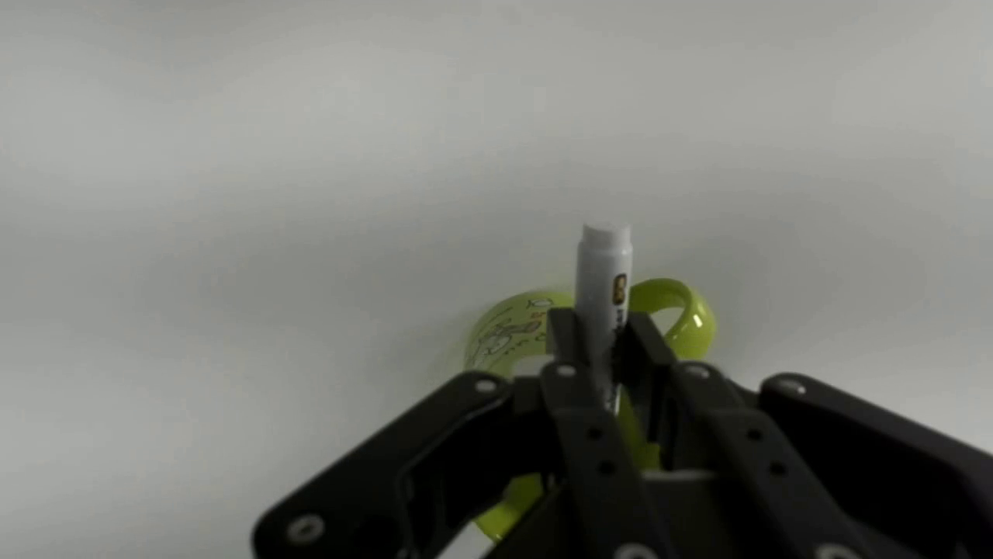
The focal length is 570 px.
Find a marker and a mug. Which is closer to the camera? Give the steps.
Marker: at (605, 245), depth ≈ 15.5 cm
Mug: at (508, 332), depth ≈ 25.6 cm
Comparison: 15.5 < 25.6
Closer: marker
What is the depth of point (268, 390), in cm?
29.8
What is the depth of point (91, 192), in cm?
26.7
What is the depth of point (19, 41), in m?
0.249
